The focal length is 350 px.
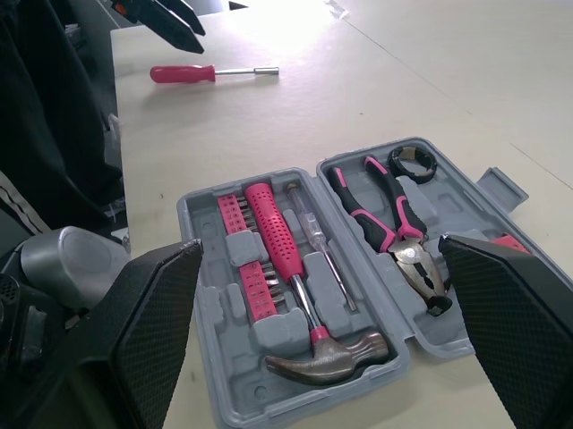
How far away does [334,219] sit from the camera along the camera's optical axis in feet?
0.950

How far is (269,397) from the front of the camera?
20.9 centimetres

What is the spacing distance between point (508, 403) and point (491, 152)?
35.9 centimetres

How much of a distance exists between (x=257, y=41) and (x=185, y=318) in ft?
1.924

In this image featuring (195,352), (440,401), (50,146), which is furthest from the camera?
(50,146)

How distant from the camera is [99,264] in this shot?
39.7 cm

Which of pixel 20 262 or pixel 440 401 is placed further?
pixel 20 262

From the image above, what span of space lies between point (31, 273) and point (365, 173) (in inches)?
13.75

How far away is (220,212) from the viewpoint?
30.9 centimetres

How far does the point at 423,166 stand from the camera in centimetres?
34.2

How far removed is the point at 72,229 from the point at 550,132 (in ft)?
1.788

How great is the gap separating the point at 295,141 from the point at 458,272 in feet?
1.045

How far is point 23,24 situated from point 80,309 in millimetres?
718

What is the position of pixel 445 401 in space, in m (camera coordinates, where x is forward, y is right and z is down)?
(0.211, 0.095, 0.113)

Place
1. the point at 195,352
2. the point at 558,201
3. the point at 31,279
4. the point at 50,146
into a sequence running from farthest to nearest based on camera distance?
the point at 50,146, the point at 31,279, the point at 558,201, the point at 195,352

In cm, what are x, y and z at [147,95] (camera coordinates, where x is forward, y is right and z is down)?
(47.7, -19.0, -16.3)

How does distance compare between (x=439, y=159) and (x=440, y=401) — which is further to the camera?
(x=439, y=159)

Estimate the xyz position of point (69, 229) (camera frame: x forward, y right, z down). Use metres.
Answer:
(0.391, -0.242, 0.016)

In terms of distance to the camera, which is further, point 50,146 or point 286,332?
point 50,146

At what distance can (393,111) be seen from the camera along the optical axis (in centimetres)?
43.1

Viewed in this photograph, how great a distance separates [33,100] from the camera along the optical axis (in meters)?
0.692

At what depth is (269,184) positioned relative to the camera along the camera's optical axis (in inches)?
12.98

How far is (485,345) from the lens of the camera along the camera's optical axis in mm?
81
